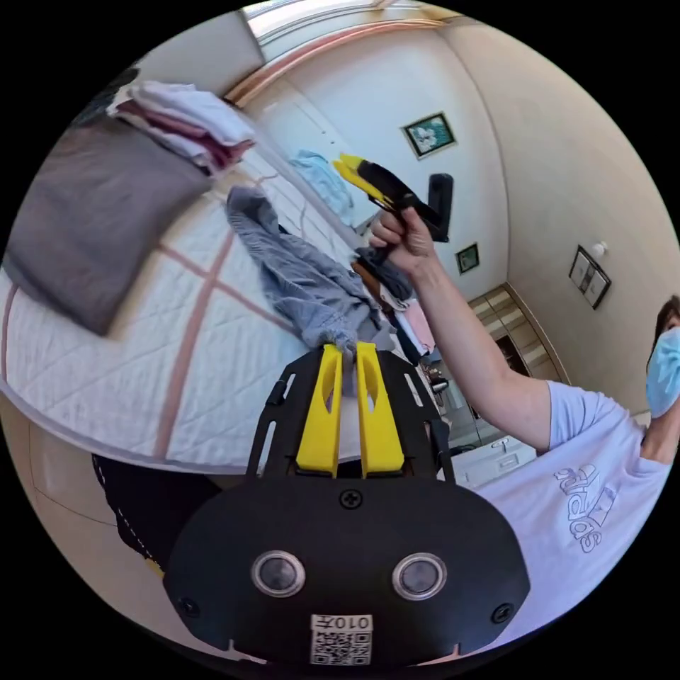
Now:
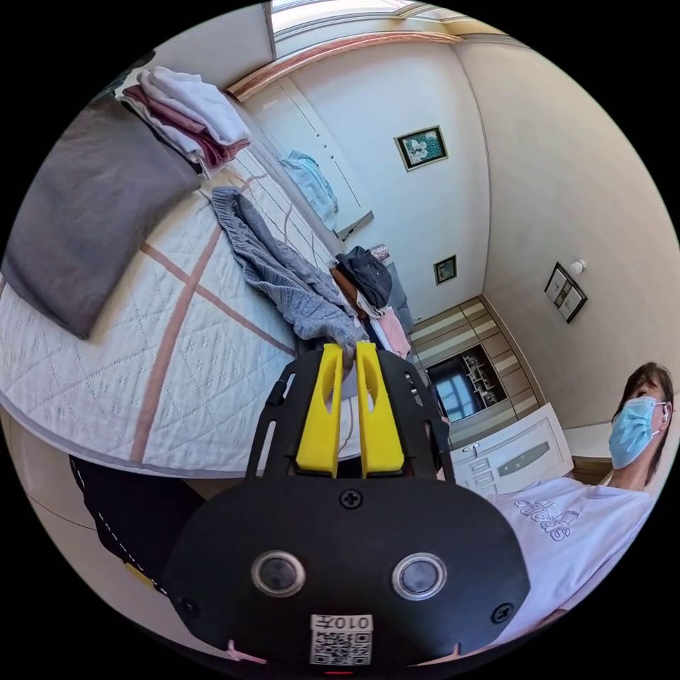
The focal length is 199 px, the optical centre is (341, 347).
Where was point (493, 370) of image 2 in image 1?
[521, 361]
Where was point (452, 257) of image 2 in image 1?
[474, 245]
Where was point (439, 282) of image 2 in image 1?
[462, 271]
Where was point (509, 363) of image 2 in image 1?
[537, 354]
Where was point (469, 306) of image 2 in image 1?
[494, 295]
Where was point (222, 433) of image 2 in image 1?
[247, 427]
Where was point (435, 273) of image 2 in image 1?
[458, 262]
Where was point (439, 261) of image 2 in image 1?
[460, 249]
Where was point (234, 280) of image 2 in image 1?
[253, 276]
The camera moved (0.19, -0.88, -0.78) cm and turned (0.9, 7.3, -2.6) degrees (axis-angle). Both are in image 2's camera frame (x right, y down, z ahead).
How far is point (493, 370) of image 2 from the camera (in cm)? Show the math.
In image 1: (521, 361)
Lens distortion: too large to triangulate
Estimated depth ≈ 357.2 cm
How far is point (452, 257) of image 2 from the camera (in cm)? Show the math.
In image 1: (474, 245)
Lens distortion: too large to triangulate
Estimated depth ≈ 312.1 cm
